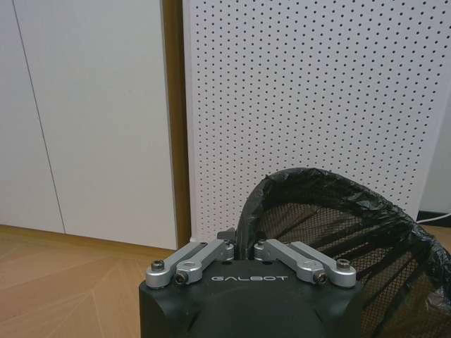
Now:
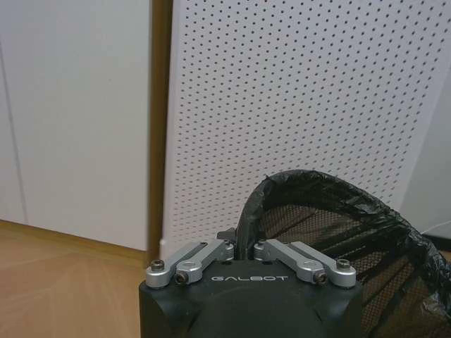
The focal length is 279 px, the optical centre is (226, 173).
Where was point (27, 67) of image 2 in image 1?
[55, 88]
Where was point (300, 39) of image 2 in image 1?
[307, 32]
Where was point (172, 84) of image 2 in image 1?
[188, 89]
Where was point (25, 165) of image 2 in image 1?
[59, 178]
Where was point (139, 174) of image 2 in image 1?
[165, 178]
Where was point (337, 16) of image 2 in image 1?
[342, 6]
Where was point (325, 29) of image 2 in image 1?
[331, 20]
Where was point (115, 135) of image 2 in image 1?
[139, 142]
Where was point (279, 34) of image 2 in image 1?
[286, 30]
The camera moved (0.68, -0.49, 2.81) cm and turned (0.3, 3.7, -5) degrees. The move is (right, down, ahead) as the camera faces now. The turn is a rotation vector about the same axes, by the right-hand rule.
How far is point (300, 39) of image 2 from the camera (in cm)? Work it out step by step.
Same point in image 1: (307, 32)
Lens distortion: small
Without the rotation = (307, 32) rotated by (-0.3, -3.7, 5) degrees = (299, 43)
Shift in y = 43 - 39 = 4 px, too small to triangulate
Depth by eye ~ 54.5 cm
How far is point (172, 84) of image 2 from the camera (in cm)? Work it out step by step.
Same point in image 1: (188, 89)
Lens distortion: small
Without the rotation = (188, 89) rotated by (-0.3, -3.7, 5) degrees = (177, 86)
Shift in x = 177 - 172 = 5 px, too small to triangulate
Depth by eye ~ 63.0 cm
